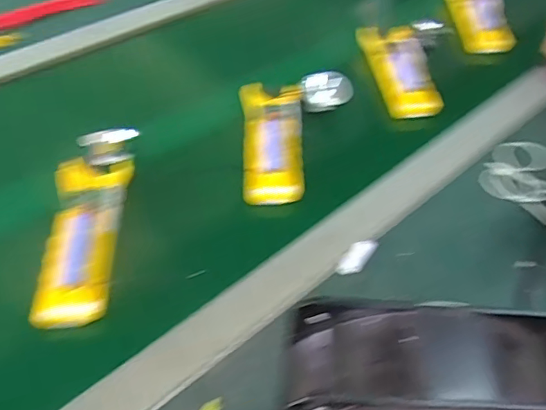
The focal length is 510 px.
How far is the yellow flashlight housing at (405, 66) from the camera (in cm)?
62.9
